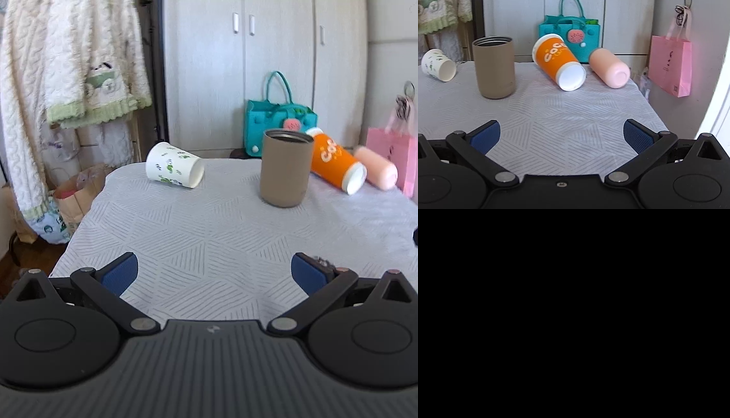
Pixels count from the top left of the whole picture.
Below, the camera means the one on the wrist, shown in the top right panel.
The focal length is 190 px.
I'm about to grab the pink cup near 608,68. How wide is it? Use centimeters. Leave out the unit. 5.8
